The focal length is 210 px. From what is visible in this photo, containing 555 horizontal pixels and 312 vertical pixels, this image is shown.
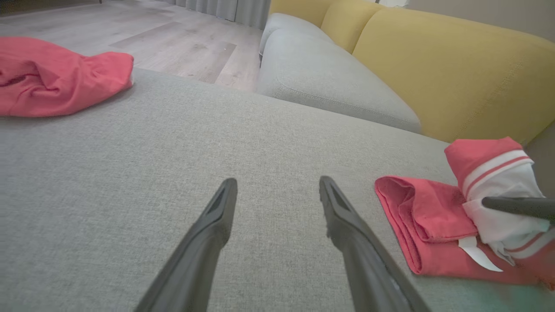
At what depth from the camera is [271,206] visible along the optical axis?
208 mm

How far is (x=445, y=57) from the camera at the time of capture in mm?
748

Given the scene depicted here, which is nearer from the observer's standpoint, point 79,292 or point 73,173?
point 79,292

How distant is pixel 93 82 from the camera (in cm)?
25.0

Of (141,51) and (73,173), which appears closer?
(73,173)

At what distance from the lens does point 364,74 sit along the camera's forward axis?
0.90 meters

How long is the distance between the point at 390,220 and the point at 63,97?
0.39 meters

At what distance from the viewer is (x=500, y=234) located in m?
0.20

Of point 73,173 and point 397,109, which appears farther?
point 397,109

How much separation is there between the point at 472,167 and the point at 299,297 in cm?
22.4

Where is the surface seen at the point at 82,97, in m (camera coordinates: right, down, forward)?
(-0.231, -0.080, 0.240)

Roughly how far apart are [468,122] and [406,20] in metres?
0.71

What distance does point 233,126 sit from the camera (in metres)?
0.29

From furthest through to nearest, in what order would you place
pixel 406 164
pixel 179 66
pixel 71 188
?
pixel 179 66 > pixel 406 164 > pixel 71 188

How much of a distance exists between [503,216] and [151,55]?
179.1cm

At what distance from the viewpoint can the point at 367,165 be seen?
0.992ft

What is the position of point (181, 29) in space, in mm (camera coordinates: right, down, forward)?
(-976, -1392, 2120)

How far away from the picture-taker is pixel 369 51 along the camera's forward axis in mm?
1298

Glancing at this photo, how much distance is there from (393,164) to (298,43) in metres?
0.95

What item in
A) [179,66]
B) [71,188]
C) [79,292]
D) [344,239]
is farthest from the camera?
[179,66]

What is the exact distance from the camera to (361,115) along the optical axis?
669 mm

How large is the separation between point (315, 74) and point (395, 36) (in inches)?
28.06

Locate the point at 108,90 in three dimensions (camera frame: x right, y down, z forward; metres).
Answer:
(-0.218, -0.096, 0.266)
